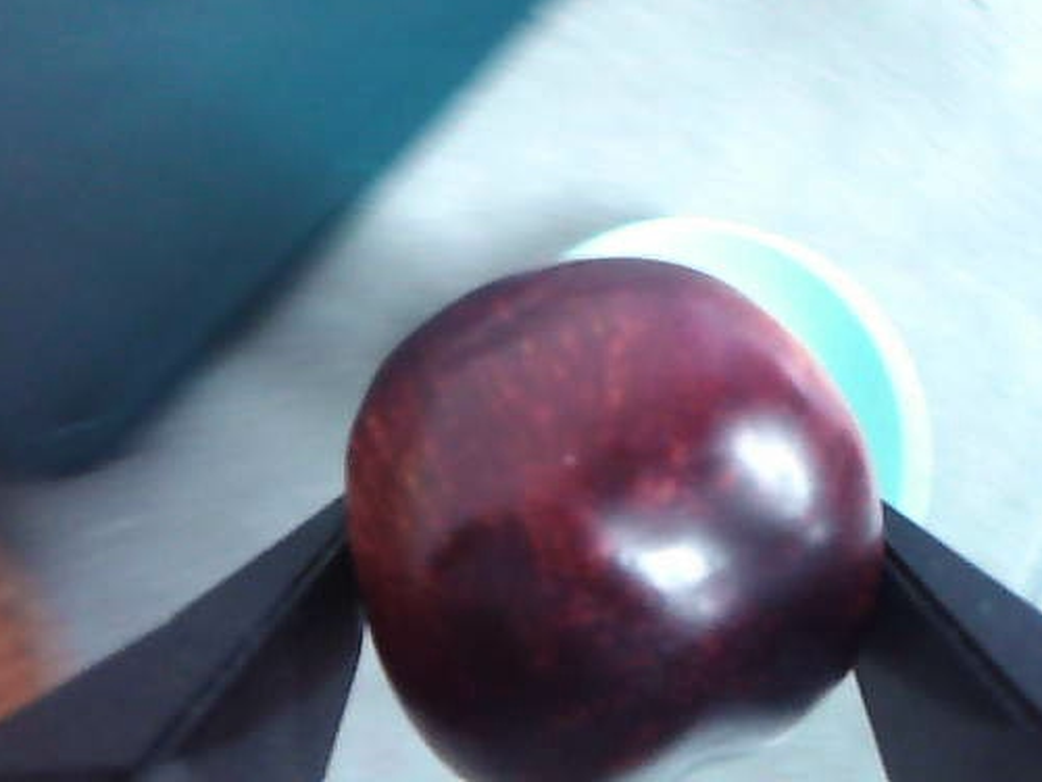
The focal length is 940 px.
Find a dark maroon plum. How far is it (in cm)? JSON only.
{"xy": [617, 522], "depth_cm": 9.0}
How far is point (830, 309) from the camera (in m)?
0.278
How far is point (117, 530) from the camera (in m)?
0.263
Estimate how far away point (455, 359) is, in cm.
10.0
